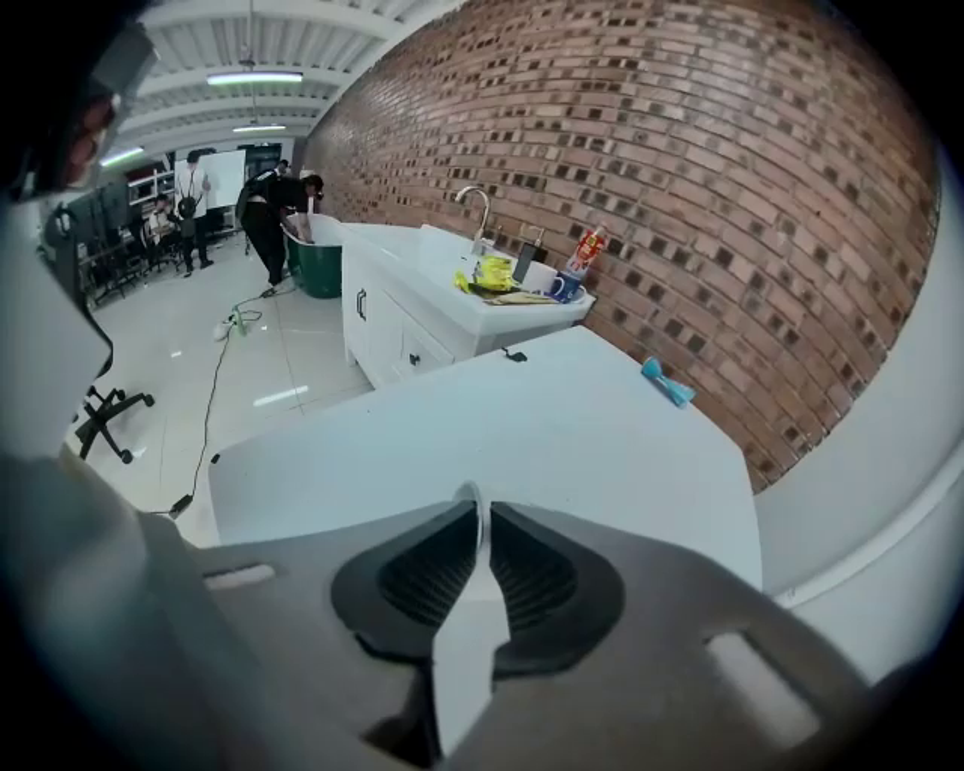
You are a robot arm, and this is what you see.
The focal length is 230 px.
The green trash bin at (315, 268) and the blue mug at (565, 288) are 205.8cm apart.
